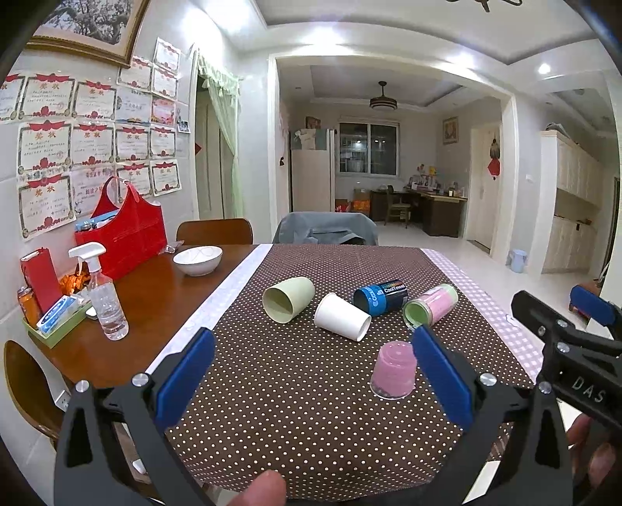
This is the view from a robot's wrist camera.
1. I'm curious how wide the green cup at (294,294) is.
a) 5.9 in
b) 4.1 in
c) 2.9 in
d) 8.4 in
c
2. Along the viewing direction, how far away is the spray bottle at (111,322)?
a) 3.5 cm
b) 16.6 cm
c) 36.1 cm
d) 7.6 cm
c
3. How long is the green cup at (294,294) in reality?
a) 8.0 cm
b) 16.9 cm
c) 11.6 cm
c
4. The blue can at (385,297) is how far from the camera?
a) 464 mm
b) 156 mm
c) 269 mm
a
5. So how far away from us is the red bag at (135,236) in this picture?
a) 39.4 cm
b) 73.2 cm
b
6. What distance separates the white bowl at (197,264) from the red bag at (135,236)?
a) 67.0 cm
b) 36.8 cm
b
